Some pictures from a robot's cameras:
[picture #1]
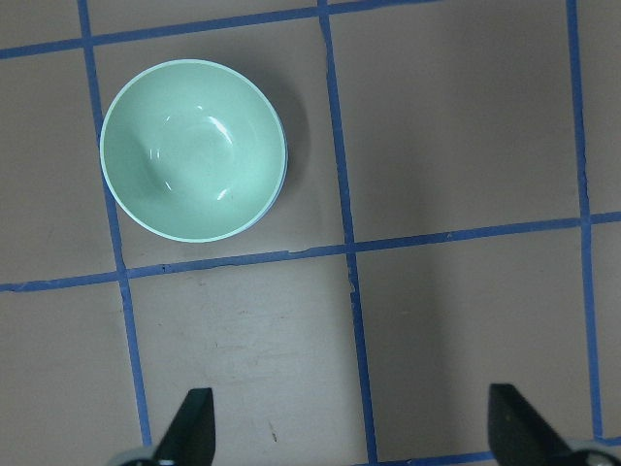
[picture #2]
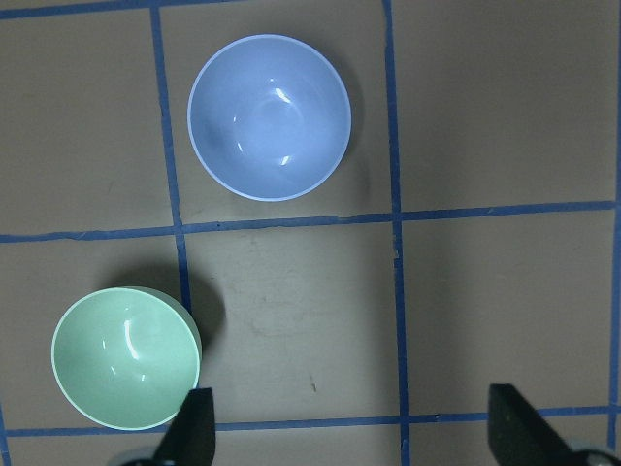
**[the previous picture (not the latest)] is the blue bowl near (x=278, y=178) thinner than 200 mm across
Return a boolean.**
true

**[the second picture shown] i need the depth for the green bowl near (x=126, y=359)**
509 mm or so.

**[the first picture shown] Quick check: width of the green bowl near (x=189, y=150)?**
It's about 157 mm across.

